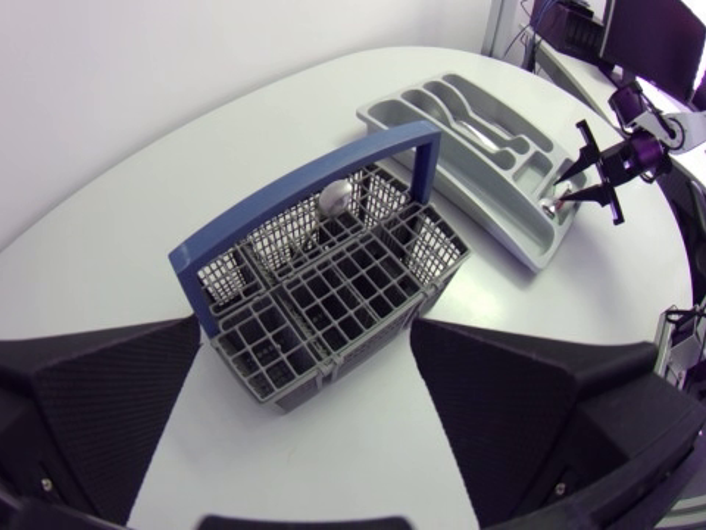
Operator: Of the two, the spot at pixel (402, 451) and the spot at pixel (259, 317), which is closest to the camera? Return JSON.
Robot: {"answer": "spot at pixel (259, 317)"}
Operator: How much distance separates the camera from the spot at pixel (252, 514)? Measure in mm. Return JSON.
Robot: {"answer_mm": 254}
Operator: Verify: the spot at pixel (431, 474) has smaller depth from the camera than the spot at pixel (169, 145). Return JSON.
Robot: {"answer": true}
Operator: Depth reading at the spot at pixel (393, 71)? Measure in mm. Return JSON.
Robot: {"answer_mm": 672}
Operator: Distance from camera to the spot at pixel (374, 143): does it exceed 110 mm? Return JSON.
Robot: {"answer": true}
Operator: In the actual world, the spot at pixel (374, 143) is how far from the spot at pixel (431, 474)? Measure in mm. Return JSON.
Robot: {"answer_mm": 313}
